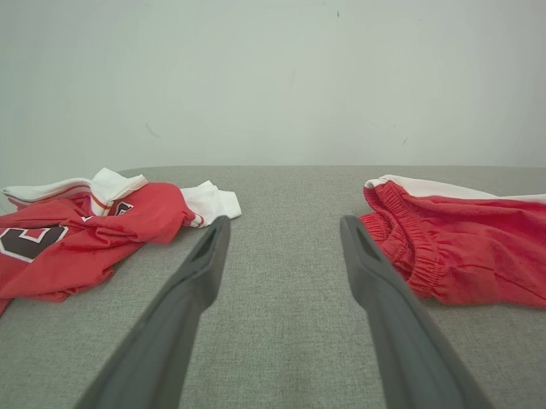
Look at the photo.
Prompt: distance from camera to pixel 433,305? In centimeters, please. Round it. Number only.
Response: 21

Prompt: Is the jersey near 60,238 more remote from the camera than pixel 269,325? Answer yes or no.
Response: yes

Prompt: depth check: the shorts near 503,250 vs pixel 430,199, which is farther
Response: pixel 430,199

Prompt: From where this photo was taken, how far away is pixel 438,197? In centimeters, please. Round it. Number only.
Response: 26

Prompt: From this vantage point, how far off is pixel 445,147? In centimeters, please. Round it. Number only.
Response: 61

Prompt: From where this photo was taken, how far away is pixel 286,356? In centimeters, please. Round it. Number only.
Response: 18

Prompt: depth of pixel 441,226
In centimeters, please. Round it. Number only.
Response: 23

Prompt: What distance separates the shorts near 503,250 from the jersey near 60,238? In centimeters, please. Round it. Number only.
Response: 36

